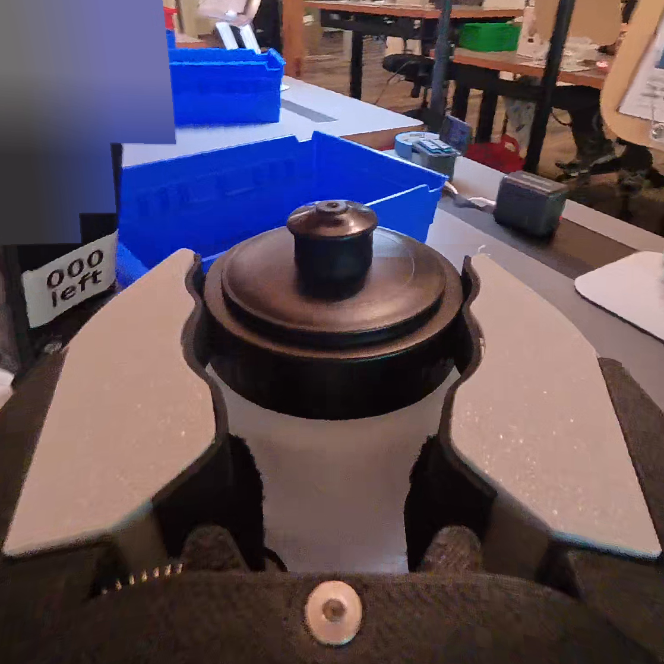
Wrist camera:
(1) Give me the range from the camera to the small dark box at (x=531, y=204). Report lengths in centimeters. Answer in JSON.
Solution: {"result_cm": 57.1}
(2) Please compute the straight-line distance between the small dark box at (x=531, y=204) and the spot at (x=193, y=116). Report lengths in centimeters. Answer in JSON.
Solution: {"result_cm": 60.1}
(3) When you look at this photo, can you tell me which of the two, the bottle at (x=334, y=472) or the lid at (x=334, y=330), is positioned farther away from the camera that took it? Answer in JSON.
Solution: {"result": "bottle"}
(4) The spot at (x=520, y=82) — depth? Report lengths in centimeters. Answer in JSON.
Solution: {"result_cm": 193.1}
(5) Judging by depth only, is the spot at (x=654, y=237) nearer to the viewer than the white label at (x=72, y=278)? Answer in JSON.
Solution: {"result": false}
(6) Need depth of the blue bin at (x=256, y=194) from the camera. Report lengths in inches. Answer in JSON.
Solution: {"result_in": 22.0}
